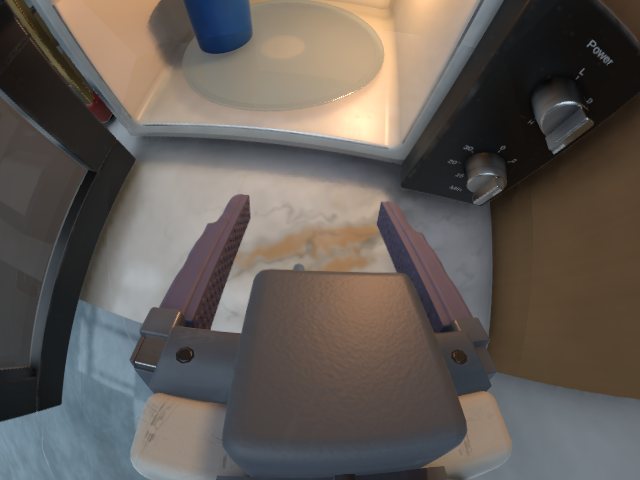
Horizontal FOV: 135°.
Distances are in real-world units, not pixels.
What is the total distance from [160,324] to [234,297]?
0.196m

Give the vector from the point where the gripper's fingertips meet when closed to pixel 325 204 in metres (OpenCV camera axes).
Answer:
(0.009, -0.019, 0.121)

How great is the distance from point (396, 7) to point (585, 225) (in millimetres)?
398

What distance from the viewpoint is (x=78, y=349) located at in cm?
93.3

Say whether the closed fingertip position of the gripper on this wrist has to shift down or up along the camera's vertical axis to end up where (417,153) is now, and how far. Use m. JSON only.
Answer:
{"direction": "up", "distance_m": 0.062}

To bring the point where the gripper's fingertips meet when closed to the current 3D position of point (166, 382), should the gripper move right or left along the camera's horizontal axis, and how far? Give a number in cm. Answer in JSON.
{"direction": "left", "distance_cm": 3.1}

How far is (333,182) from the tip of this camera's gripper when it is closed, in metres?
0.137

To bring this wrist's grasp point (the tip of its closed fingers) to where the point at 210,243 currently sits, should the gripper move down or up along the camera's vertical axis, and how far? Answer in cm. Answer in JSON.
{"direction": "down", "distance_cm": 2.1}

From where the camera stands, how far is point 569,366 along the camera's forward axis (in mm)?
137

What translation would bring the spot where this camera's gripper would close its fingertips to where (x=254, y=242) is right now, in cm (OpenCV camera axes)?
(-6.4, 2.2, 10.6)

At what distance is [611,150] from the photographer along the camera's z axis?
116 millimetres

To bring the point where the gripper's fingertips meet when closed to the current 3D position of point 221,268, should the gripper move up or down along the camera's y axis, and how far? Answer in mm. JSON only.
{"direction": "down", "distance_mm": 31}

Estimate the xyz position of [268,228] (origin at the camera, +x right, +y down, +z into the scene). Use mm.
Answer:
(-53, -12, 278)

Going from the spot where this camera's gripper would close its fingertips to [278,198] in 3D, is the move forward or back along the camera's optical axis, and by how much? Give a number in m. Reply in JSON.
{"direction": "forward", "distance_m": 0.119}

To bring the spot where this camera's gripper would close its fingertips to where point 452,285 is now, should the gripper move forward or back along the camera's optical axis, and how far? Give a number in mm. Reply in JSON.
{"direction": "back", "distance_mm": 69}

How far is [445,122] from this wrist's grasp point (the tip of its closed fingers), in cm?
11.9

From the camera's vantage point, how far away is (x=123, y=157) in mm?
249

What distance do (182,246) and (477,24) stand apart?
323mm

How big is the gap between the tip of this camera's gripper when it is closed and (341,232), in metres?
0.118

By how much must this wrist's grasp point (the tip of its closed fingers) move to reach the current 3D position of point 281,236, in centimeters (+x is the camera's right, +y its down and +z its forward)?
(-3.6, 1.5, 10.9)
